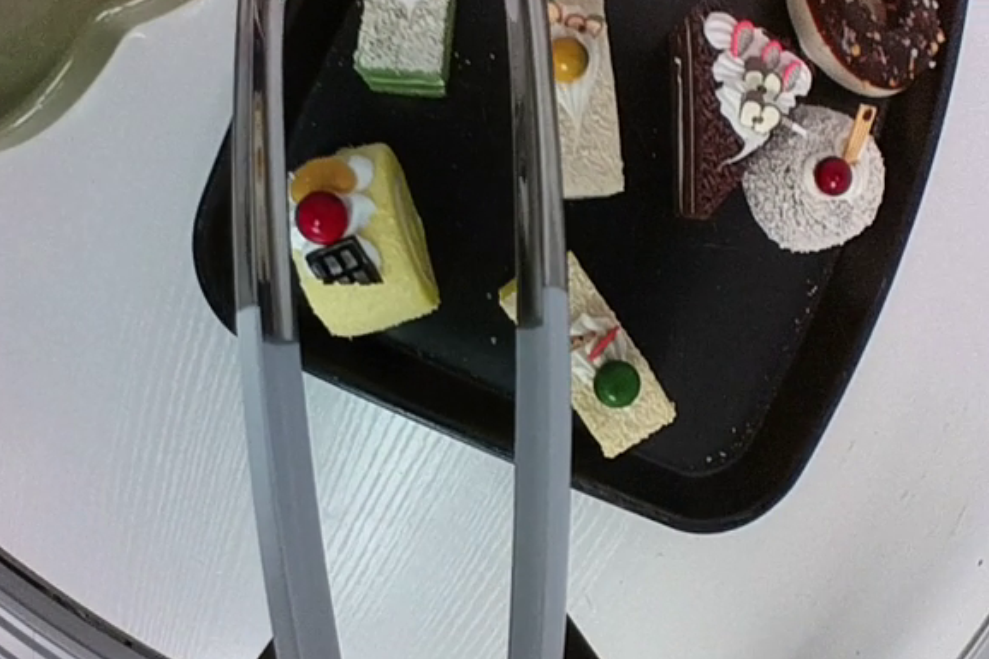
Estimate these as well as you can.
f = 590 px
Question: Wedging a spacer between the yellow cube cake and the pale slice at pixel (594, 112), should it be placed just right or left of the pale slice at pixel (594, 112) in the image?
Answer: left

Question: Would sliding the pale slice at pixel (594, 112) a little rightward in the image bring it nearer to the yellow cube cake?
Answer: no

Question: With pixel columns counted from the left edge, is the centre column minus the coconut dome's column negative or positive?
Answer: negative

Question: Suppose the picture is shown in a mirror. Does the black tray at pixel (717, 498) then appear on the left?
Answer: yes

